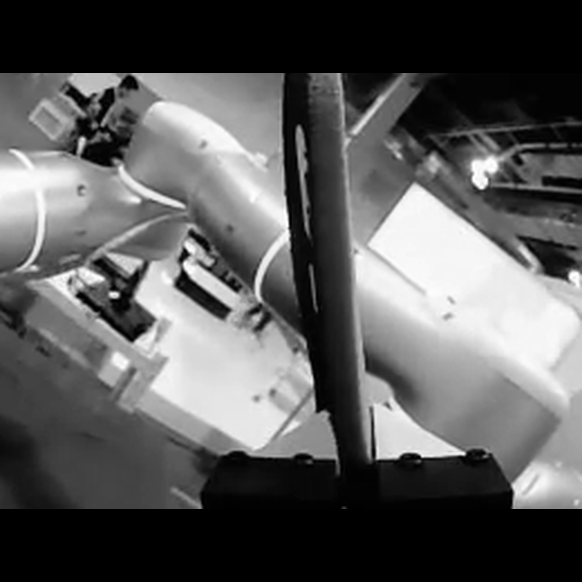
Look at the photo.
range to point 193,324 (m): 4.2
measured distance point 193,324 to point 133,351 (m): 2.8
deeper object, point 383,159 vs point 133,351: point 383,159
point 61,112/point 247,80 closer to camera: point 61,112
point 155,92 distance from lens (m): 7.2
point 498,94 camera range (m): 5.9
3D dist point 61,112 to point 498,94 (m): 6.5
